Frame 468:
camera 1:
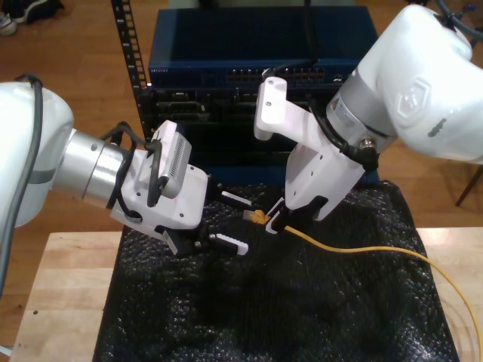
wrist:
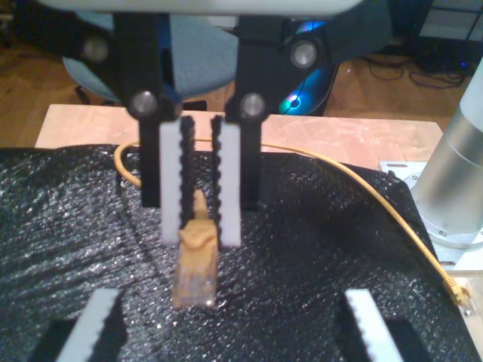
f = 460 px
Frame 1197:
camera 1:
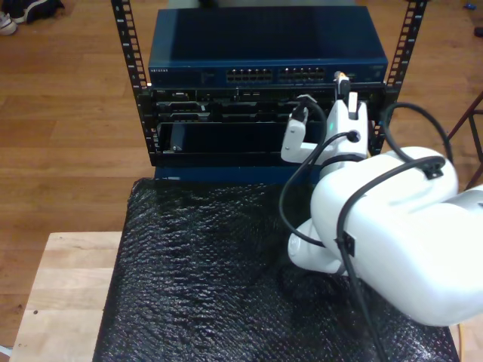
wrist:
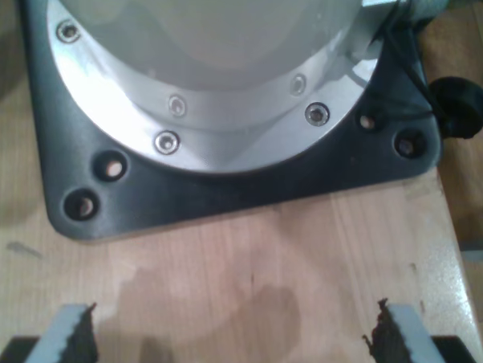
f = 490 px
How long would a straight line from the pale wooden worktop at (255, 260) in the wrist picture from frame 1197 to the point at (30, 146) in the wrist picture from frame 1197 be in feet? 0.3
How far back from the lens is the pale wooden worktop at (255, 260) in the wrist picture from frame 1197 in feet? 0.6
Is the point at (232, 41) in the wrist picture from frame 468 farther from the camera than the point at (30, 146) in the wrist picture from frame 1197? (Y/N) Y.
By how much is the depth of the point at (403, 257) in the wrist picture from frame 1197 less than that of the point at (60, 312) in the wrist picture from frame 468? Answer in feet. 0.6
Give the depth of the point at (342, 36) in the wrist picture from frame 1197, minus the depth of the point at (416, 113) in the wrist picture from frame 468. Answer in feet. -7.7
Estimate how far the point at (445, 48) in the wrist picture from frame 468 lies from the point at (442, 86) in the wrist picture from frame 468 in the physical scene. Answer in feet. 1.2
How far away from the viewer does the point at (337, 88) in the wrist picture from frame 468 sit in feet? 8.5
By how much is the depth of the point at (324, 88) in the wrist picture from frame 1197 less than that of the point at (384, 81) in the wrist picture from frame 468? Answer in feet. 8.3
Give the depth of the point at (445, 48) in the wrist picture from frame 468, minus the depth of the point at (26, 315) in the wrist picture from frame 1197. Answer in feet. 9.0
